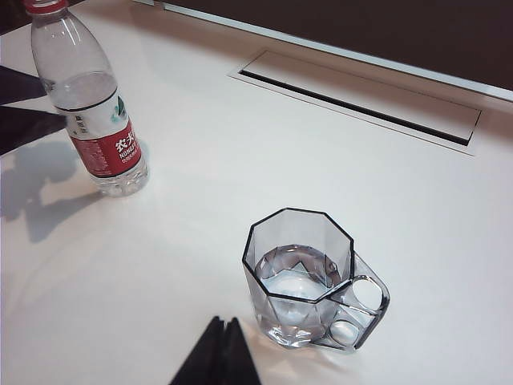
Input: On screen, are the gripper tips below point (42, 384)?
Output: No.
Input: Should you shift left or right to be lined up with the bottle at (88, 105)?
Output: Pretty sure it's left.
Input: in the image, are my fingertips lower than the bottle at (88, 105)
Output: Yes.
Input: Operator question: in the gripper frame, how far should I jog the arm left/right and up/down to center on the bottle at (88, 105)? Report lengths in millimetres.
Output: You'd move 160 millimetres to the left and 30 millimetres down.
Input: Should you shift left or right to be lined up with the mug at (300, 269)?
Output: Pretty sure it's right.
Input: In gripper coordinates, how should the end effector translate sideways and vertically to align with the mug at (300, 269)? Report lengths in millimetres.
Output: To center the mug at (300, 269) on the tool axis, the gripper moves 41 millimetres to the right and 156 millimetres down.
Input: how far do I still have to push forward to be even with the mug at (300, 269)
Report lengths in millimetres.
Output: I'd say 188 millimetres.
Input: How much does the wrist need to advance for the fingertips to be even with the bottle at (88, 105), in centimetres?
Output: 27.3 centimetres ahead.
